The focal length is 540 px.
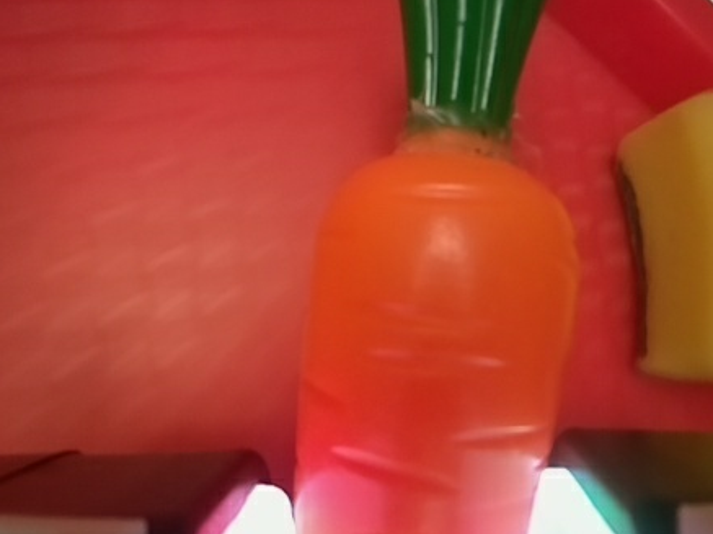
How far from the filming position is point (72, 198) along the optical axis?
0.330 ft

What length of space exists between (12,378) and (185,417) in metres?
0.031

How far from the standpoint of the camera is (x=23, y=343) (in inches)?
3.76

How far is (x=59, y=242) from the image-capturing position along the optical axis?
99mm

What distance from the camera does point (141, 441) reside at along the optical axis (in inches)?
3.75

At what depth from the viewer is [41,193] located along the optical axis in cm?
10.0

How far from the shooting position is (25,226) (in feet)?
0.323

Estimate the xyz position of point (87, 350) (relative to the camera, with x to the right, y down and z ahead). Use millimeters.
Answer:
(-48, 15, 97)

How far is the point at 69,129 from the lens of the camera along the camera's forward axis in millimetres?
102

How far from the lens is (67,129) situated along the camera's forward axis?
102mm

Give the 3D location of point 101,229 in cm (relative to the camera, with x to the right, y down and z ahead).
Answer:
(-4.7, -0.7, 10.0)

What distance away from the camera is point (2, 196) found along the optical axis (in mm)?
99

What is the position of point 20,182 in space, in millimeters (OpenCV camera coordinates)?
(-62, -16, 100)
